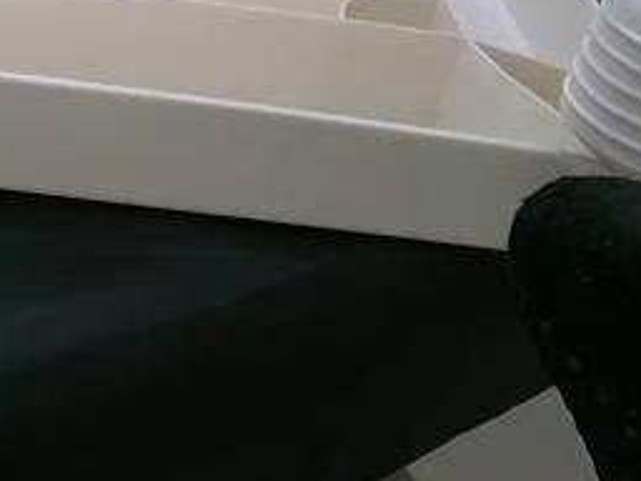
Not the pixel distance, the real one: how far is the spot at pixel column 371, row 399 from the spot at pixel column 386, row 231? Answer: 4.6 centimeters.
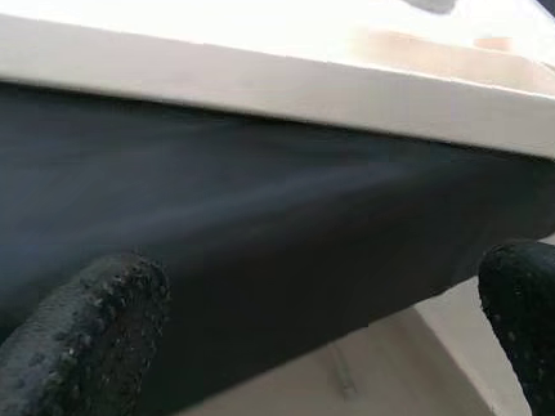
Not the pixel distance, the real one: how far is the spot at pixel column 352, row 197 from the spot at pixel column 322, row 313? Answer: 6.5 centimeters.
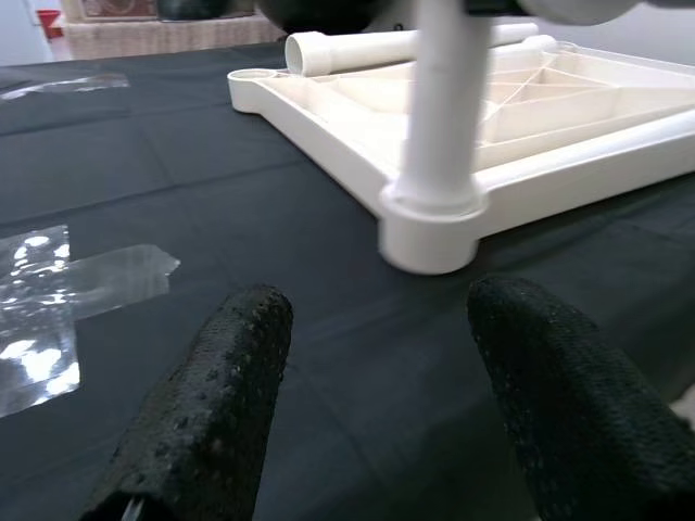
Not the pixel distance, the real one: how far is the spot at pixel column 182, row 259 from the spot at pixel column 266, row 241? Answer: 4.9 centimeters.
